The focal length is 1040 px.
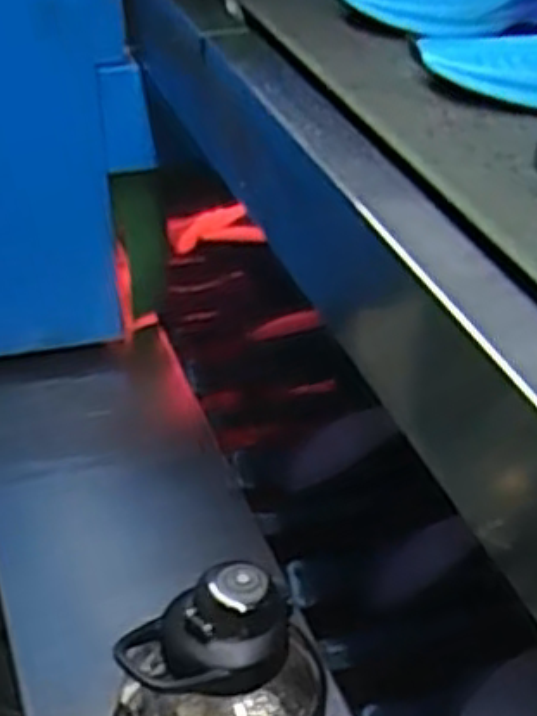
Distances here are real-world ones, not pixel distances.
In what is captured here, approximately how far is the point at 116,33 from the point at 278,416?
1.437 ft

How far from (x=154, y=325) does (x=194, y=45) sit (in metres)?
0.420

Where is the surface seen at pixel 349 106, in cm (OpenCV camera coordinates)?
(5.4, -16.1, 71.3)

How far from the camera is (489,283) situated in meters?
0.499

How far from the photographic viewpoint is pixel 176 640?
590 mm

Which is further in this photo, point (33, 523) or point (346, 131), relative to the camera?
point (33, 523)

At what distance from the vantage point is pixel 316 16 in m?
0.849

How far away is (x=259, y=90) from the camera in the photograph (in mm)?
707

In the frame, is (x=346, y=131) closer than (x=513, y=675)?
Yes

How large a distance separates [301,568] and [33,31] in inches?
21.54

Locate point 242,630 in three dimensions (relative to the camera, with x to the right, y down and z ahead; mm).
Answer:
(-16, 158, 593)

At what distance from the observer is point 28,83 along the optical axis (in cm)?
109.0

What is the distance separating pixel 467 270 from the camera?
509 mm

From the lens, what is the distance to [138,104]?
3.547 ft

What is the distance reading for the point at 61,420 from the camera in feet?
3.475

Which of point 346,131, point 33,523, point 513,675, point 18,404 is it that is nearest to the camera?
point 346,131

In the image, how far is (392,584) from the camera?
37.20 inches

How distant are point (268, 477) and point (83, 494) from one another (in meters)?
0.187

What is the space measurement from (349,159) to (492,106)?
0.460 ft

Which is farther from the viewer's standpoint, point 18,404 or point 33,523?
point 18,404

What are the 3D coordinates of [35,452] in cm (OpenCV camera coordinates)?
(-22.2, 9.4, 102.0)

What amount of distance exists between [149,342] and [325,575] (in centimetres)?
36.8

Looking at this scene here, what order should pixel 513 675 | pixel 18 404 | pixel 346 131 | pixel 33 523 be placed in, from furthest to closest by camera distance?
1. pixel 18 404
2. pixel 33 523
3. pixel 513 675
4. pixel 346 131
